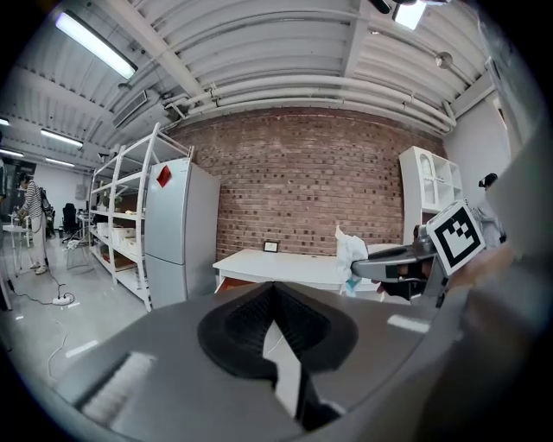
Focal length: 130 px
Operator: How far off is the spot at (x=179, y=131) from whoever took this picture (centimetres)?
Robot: 160.7
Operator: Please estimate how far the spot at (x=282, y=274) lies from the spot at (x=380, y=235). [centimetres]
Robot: 119.4
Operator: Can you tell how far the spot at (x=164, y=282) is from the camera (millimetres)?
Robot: 857
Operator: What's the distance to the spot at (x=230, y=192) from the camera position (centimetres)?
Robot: 143.5
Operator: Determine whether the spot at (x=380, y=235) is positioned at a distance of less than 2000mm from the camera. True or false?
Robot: True.
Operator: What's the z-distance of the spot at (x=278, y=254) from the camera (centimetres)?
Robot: 127.8
